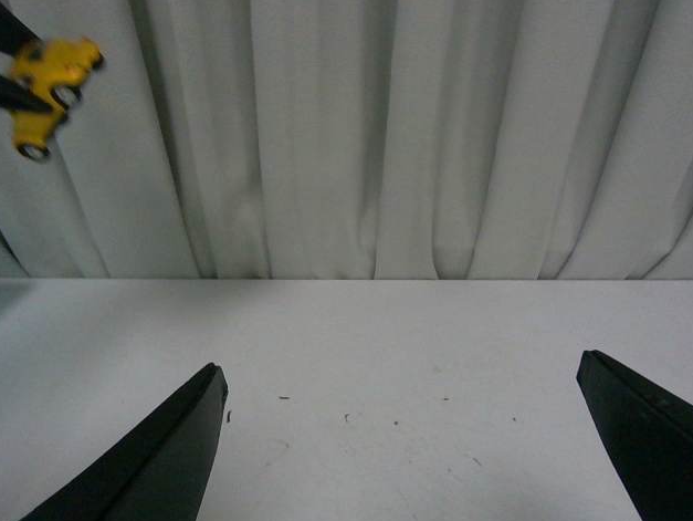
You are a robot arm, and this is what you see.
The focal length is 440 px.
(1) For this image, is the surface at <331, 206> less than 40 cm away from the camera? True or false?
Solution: false
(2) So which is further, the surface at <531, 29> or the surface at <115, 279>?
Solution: the surface at <115, 279>
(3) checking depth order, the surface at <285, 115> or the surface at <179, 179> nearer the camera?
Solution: the surface at <285, 115>
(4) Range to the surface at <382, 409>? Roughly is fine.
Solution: roughly 42 cm
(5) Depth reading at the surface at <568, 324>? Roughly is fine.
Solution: roughly 53 cm
